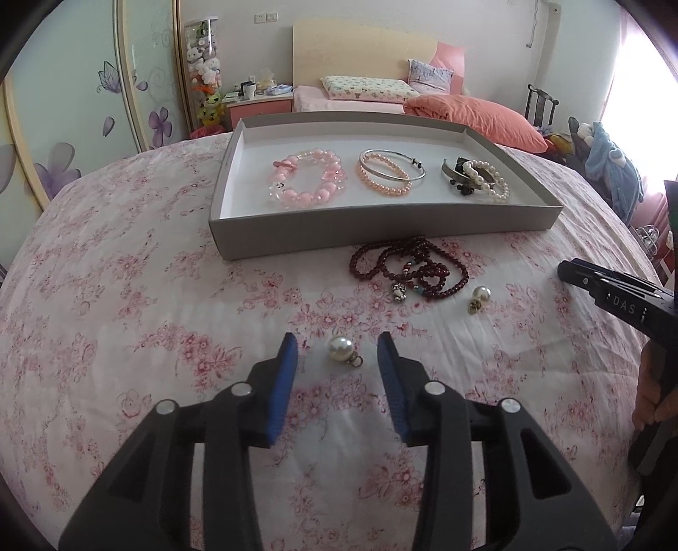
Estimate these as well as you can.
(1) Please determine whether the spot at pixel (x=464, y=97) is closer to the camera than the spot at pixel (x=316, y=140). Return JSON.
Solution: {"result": false}
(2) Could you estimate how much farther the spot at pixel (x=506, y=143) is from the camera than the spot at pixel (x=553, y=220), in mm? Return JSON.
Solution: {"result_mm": 749}
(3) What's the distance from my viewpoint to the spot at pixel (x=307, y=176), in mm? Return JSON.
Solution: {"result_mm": 219}
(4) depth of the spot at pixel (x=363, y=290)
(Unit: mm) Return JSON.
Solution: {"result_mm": 154}
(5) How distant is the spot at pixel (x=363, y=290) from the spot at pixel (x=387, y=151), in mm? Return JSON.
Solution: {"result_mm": 190}
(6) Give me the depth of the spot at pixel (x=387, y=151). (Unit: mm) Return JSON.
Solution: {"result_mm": 266}
